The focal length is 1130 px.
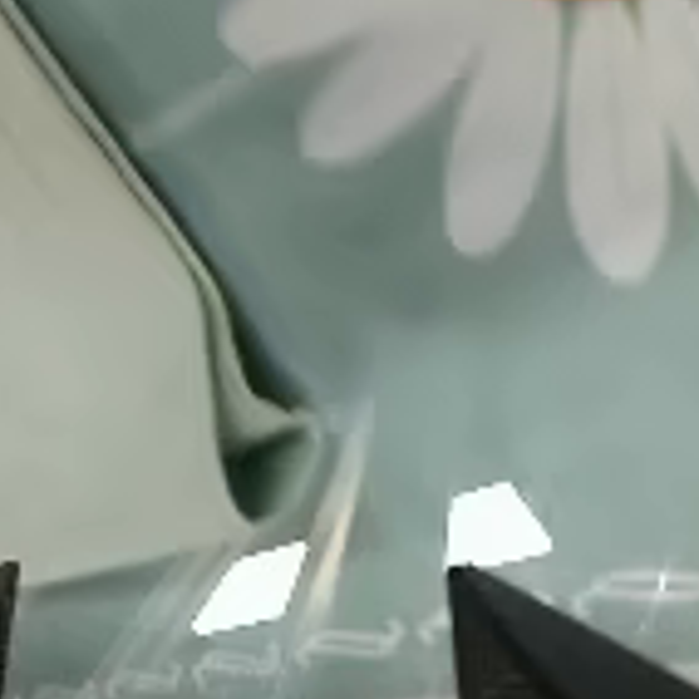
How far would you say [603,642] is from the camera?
0.162 meters

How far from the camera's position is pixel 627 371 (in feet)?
0.667

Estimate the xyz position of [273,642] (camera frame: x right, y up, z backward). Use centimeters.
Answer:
(-1.9, -7.5, -28.6)

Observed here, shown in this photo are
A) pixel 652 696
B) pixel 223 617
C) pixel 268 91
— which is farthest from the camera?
pixel 223 617

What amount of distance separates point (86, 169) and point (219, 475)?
0.250 feet

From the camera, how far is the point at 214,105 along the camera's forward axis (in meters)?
0.203

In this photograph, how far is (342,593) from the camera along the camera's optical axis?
0.870ft

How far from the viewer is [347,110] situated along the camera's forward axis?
0.194 metres

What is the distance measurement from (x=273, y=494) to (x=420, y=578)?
0.123ft

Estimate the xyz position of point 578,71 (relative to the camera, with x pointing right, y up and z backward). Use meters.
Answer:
(0.034, 0.042, -0.177)

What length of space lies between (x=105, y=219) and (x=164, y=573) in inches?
4.14

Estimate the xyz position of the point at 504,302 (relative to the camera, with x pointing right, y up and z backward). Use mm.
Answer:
(27, 8, -204)

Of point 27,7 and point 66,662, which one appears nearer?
point 27,7

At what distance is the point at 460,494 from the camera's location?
9.20 inches

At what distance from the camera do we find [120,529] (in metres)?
0.281

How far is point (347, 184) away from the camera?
0.663 feet

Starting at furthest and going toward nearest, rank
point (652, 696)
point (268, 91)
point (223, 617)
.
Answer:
1. point (223, 617)
2. point (268, 91)
3. point (652, 696)

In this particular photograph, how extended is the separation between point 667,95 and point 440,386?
0.070 meters

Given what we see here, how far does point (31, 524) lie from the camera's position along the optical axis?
29.5 centimetres

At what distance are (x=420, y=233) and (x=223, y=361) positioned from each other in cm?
5.6

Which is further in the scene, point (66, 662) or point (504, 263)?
point (66, 662)

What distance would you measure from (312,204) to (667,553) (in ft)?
0.312
